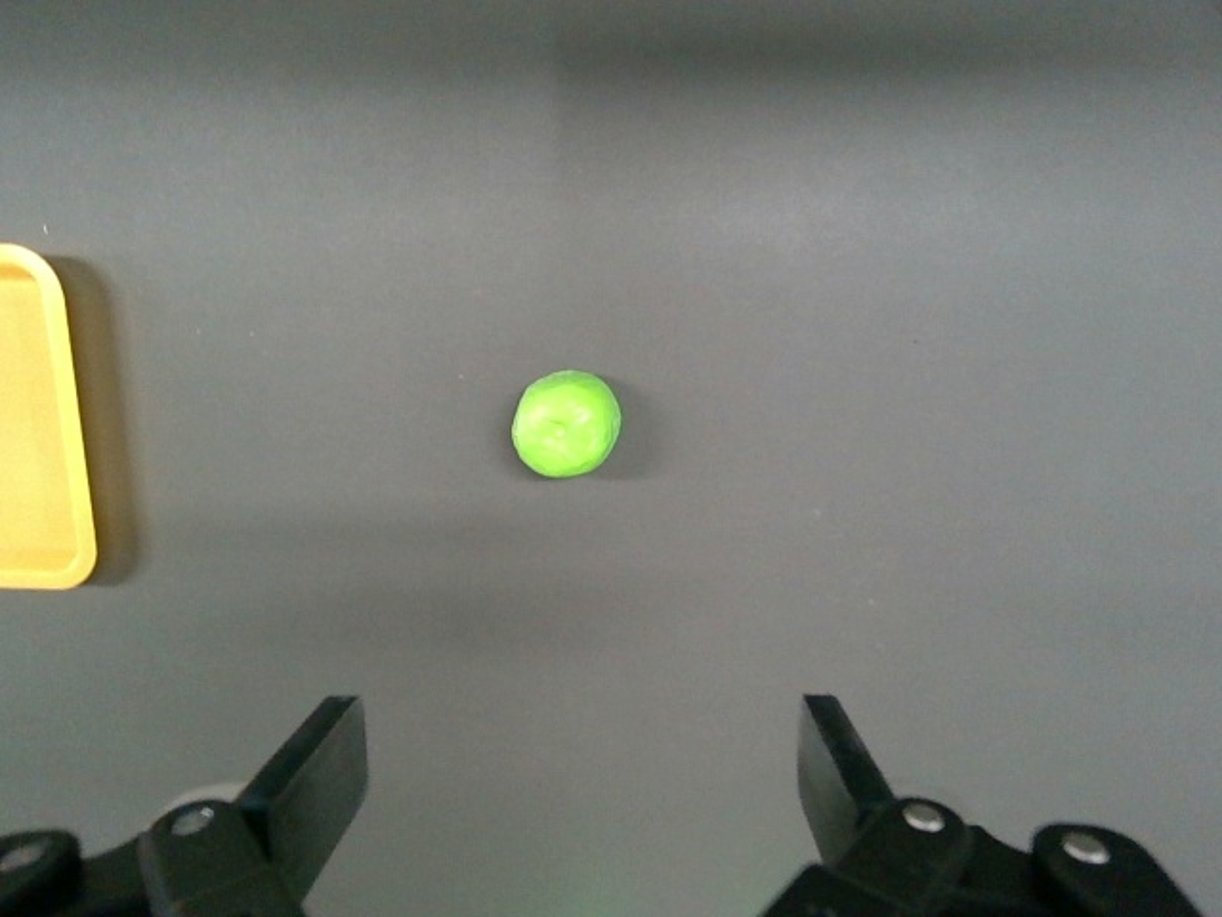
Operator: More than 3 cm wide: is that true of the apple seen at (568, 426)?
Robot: Yep.
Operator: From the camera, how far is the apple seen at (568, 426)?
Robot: Around 49.2 cm.
